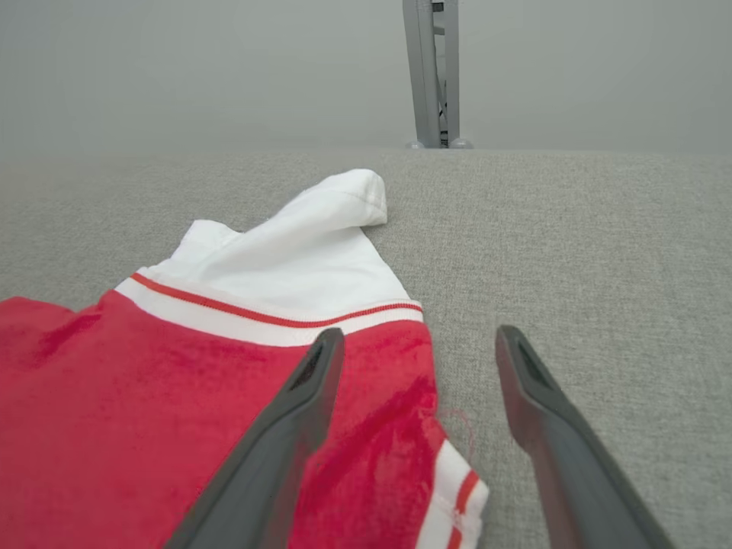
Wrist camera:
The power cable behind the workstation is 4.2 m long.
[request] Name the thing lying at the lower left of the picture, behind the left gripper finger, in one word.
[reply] Cloth
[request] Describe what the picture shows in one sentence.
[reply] A red and white piece of cloth lies on a grey textured surface in front of two dark gripper fingers, with a grey metal frame in the background.
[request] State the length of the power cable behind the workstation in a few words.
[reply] 4.2 m
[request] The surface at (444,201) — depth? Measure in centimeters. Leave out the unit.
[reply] 23.7
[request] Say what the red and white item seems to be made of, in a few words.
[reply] Soft woven fabric
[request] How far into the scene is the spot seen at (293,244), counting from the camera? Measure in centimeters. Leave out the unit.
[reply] 19.7
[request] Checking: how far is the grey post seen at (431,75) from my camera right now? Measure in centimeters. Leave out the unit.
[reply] 53.8
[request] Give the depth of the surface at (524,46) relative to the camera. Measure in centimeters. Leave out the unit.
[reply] 47.5
